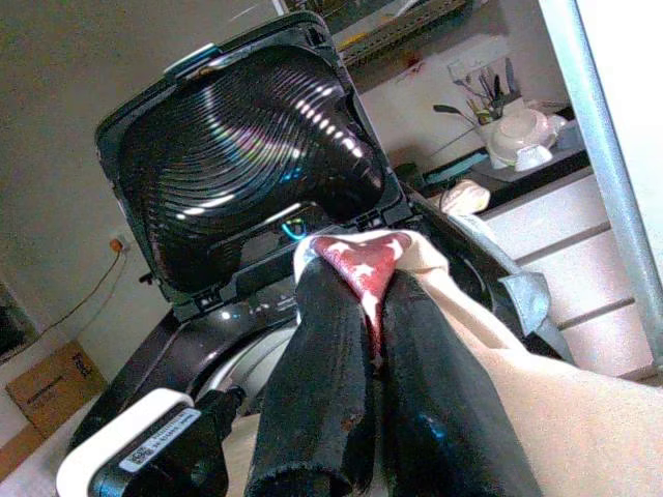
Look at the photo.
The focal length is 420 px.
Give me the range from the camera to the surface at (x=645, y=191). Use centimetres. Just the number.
24.0
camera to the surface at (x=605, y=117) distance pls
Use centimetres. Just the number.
24.3
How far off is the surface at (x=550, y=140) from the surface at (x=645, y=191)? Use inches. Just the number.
28.2
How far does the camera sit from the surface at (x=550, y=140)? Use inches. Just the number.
34.5
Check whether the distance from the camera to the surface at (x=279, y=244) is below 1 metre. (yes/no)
yes
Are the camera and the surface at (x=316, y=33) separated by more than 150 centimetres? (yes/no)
no
